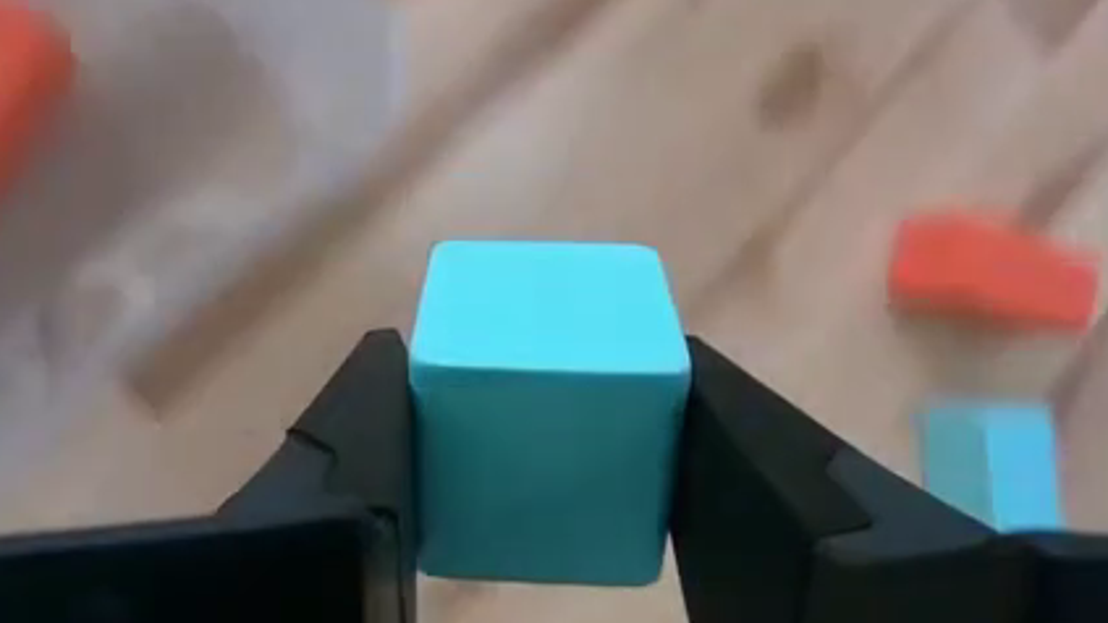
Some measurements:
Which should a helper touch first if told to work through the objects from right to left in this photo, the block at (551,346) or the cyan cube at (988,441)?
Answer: the cyan cube
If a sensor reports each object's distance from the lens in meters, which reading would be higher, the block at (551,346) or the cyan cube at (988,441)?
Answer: the cyan cube
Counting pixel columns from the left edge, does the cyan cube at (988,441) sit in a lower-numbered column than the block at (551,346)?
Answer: no
